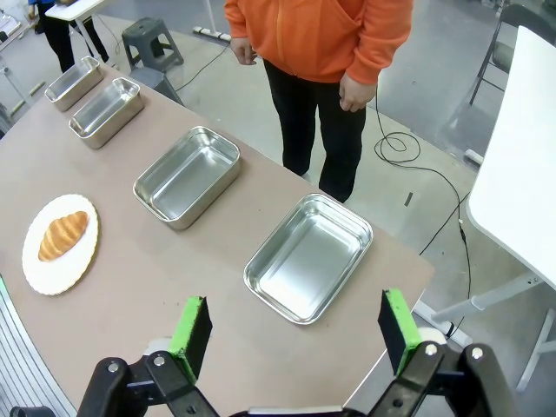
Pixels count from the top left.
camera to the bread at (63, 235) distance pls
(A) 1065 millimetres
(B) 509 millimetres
(B)
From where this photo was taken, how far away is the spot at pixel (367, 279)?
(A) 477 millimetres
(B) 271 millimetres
(A)
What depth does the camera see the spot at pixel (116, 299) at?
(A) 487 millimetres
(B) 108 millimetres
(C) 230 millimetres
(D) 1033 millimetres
(A)
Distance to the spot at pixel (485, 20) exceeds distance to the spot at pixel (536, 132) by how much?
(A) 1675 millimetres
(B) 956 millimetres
(A)
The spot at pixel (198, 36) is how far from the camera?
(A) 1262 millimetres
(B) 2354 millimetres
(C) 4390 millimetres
(B)
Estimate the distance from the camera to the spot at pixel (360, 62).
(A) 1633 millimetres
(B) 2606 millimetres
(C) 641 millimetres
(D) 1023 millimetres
(C)
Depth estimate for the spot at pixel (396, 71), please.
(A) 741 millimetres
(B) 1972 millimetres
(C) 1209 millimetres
(B)
